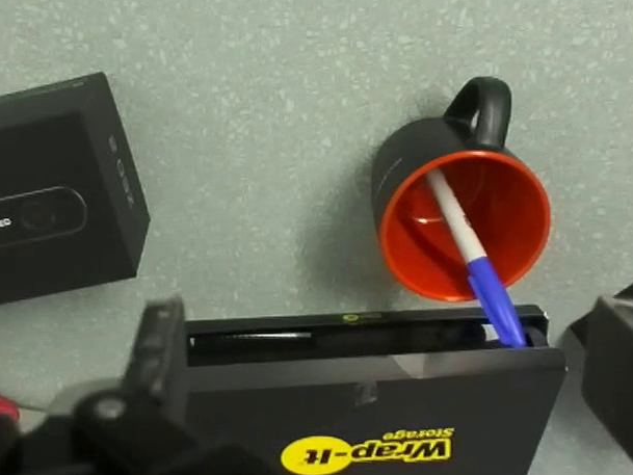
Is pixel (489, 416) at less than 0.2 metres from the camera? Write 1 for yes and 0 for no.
0
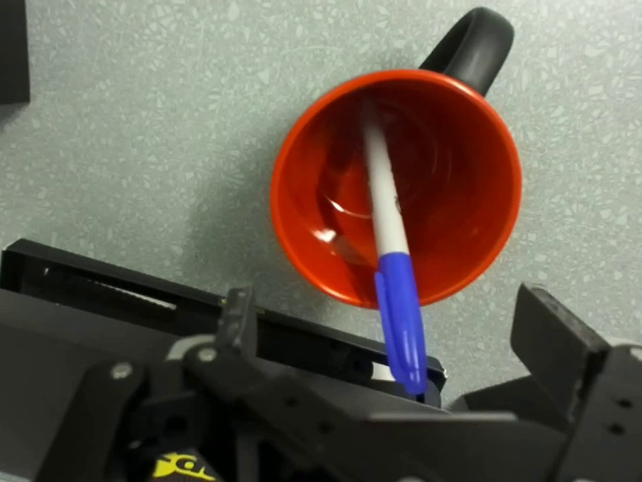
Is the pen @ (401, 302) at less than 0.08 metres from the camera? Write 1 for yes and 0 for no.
0
